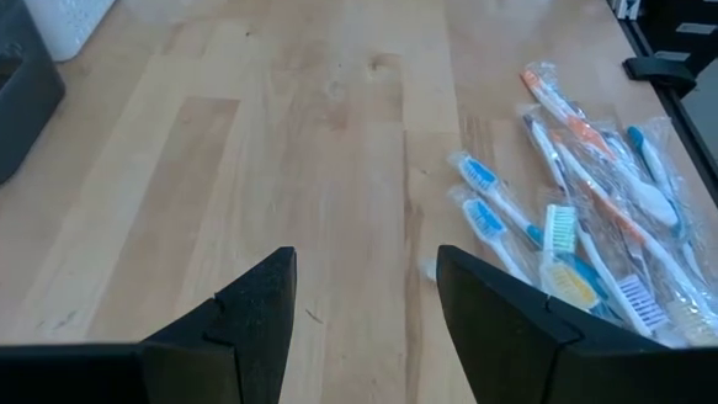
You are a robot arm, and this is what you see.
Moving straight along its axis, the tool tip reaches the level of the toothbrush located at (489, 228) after 5.2 inches.
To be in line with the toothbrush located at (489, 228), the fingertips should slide 3.6 inches to the right.
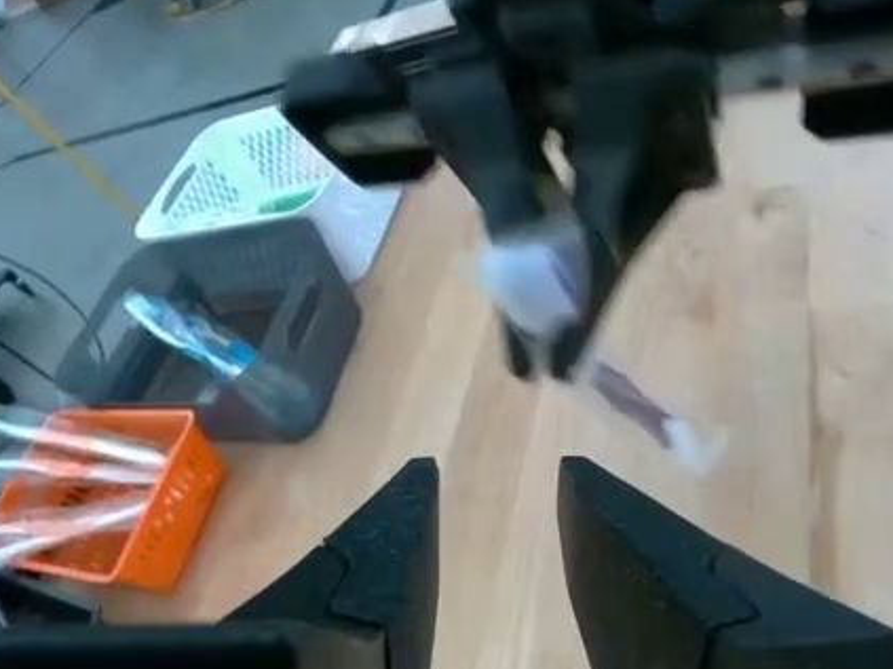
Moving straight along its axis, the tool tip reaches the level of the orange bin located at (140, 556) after 9.4 inches.
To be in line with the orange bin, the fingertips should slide 7.1 inches to the left.
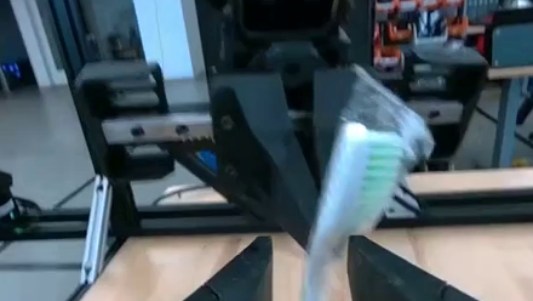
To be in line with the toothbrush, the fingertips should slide 0.5 inches to the right.
